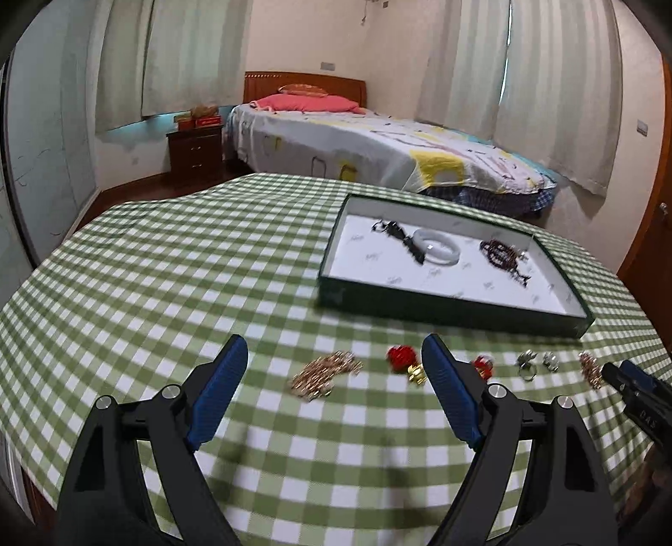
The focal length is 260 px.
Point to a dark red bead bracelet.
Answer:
(504,255)

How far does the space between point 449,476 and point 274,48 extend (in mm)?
2837

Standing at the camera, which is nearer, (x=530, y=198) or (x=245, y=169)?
(x=530, y=198)

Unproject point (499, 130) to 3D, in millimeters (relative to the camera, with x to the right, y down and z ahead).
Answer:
(1174, -1015, 1400)

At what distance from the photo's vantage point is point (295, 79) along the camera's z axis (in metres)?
1.999

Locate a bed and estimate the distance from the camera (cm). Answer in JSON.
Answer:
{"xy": [378, 149], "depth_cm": 63.3}

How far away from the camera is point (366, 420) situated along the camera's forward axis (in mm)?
152

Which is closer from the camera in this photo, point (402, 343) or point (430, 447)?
point (430, 447)

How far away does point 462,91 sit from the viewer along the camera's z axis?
1.467 m

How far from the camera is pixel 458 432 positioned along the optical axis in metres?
0.068

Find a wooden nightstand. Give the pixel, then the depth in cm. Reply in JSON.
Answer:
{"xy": [193, 149], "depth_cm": 166.1}

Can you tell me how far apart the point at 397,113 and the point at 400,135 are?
1.796m

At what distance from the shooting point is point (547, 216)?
133.1 cm

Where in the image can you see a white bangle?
(438,252)

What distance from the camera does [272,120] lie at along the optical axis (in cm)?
119.7

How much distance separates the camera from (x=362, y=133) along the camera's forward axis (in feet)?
2.223

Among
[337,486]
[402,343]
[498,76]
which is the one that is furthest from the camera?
[498,76]

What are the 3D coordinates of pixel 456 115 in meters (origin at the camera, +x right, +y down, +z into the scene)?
(0.935, -1.215, 1.609)

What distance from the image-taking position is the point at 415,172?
22.09 inches

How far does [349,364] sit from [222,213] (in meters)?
0.299

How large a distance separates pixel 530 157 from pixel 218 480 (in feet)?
6.487

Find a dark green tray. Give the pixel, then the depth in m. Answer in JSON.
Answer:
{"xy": [421, 306], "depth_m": 0.214}
